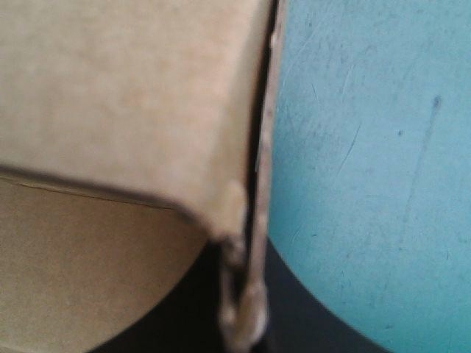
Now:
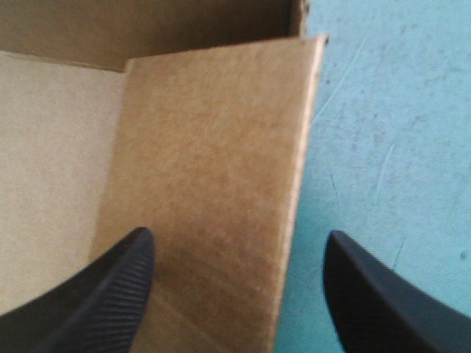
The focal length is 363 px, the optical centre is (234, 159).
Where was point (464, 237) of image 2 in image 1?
[400, 121]
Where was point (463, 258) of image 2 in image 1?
[400, 134]
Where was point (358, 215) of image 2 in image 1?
[331, 110]
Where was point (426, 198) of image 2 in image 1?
[375, 97]
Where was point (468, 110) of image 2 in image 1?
[402, 38]
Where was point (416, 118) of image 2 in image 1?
[369, 44]
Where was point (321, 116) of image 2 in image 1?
[306, 45]
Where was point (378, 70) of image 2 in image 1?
[344, 13]
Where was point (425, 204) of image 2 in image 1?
[374, 100]
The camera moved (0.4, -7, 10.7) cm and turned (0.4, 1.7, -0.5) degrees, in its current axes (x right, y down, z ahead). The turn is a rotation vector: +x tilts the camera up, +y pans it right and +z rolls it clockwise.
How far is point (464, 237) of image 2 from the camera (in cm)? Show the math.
In image 1: (400, 121)
Lens distortion: small
Corrected for the turn = (400, 121) rotated by (-0.4, -1.7, 0.5) degrees = (387, 125)
Disparity in y = 125 - 237 = -112 px
Pixels from centre = 125 - 159 = -34 px
Depth = (focal length * move down - pixels from centre * move ahead) / disparity = (363 * (-7) - (-34) * 10.7) / (-112) = (-2541 - (-363.8)) / (-112) = -2177.2 / (-112) = 19.4 cm
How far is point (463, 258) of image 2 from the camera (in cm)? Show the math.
In image 1: (400, 134)
Lens distortion: small
Corrected for the turn = (400, 134) rotated by (-0.4, -1.7, 0.5) degrees = (387, 138)
Disparity in y = 138 - 258 = -120 px
Pixels from centre = 138 - 159 = -21 px
Depth = (focal length * move down - pixels from centre * move ahead) / disparity = (363 * (-7) - (-21) * 10.7) / (-120) = (-2541 - (-224.7)) / (-120) = -2316.3 / (-120) = 19.3 cm
